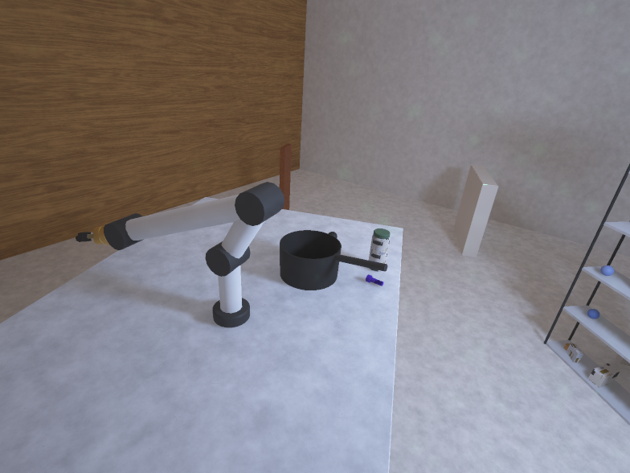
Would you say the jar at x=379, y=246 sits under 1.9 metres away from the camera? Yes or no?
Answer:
yes
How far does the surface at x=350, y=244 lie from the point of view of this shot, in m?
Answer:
roughly 1.37 metres
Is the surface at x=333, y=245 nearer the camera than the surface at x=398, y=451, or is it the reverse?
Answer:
the surface at x=333, y=245
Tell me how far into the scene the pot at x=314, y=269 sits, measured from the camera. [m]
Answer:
roughly 1.05 metres
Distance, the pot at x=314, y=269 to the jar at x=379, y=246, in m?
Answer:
roughly 0.25 metres
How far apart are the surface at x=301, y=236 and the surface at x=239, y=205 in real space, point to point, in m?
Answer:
roughly 0.49 metres
